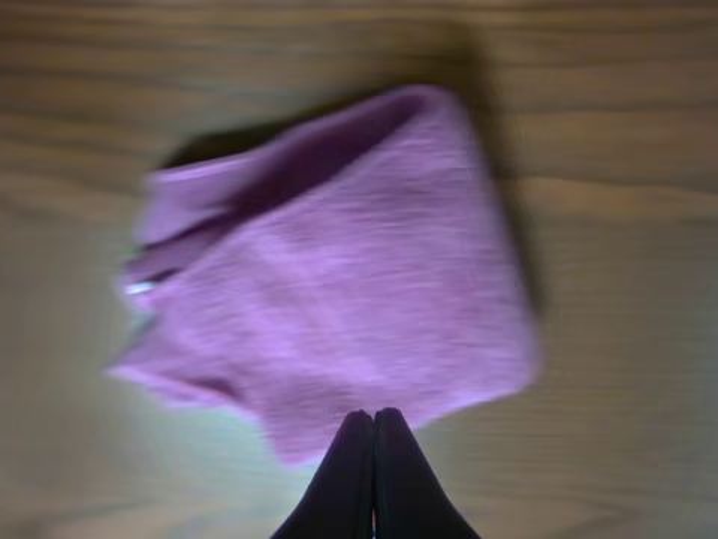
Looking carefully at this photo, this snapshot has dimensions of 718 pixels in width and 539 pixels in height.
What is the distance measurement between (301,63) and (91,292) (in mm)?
147

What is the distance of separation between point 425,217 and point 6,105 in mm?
176

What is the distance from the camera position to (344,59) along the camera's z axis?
18.3 centimetres

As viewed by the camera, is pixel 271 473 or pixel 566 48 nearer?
pixel 566 48

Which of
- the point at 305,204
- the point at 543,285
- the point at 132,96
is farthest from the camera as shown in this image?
the point at 543,285

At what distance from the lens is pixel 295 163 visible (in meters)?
0.19

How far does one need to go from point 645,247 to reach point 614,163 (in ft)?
0.14

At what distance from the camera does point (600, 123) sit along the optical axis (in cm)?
18.7

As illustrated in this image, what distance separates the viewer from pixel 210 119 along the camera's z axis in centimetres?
19.5

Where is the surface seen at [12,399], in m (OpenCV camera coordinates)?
(-0.189, 0.071, 0.266)

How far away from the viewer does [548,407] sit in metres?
0.25

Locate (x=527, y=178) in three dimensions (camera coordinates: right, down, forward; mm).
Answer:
(69, -37, 198)

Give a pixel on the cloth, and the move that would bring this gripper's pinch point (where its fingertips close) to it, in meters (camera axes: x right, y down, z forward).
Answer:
(340, 292), offset (-0.008, -0.026, 0.089)

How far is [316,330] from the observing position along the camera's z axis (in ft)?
0.64

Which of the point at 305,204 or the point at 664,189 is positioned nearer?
the point at 305,204

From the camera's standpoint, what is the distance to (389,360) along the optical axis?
19.6cm

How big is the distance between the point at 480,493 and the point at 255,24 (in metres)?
0.26

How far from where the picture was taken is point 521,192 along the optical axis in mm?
201
